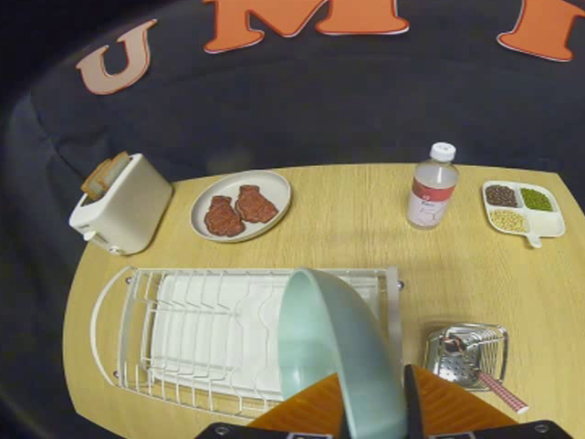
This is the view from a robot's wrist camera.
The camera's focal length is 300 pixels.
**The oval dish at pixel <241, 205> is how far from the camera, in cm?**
approximately 56 centimeters

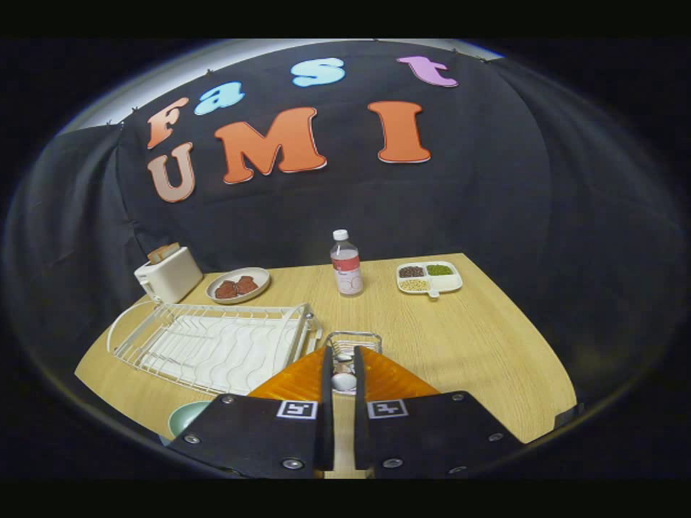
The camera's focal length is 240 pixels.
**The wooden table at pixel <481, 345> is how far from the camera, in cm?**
approximately 35 centimeters

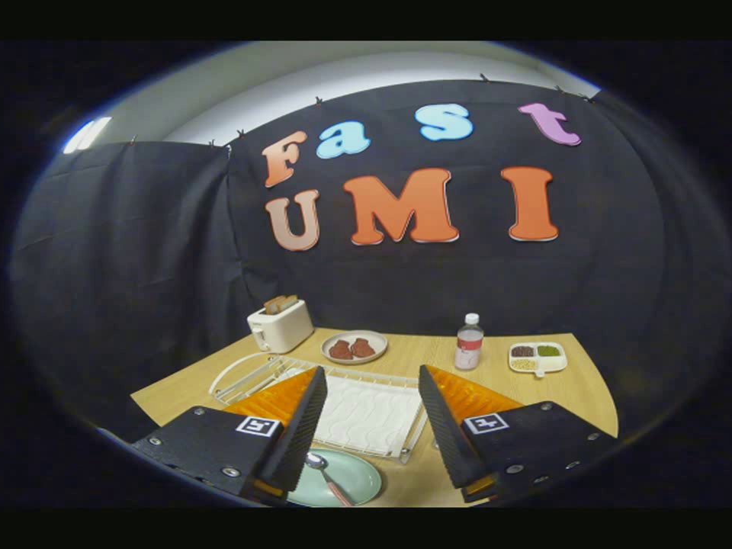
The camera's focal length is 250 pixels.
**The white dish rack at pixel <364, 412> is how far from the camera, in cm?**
approximately 44 centimeters

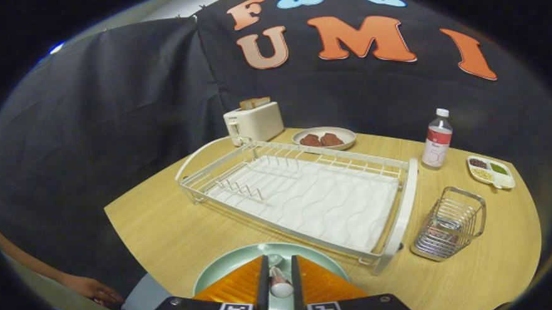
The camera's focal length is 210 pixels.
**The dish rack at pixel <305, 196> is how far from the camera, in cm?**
approximately 41 centimeters

